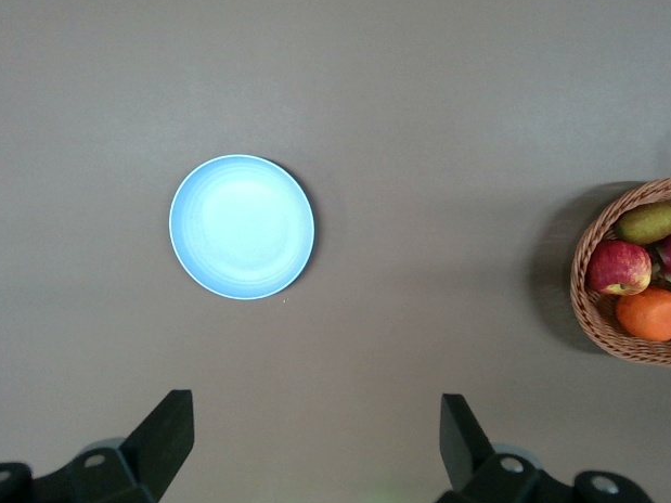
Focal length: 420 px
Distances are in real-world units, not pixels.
(1) Distance between pixel (348, 261) and pixel (575, 385) please
No need to be exact. Write numbers in words.
Solution: three hundred eighty-seven millimetres
(2) depth of pixel (575, 385)
No need to be exact. Write numbers in words.
Solution: six hundred thirteen millimetres
(3) Of pixel (617, 26) and pixel (23, 285), which sits deeper in the scene?
Solution: pixel (23, 285)
(4) Pixel (288, 412) is how far from the camera? No need to be exact. Write numbers in words.
Solution: six hundred forty-eight millimetres
(5) How far is pixel (288, 412) to pixel (23, 285)? No need to be exact. Write numbers in words.
Solution: four hundred forty-three millimetres
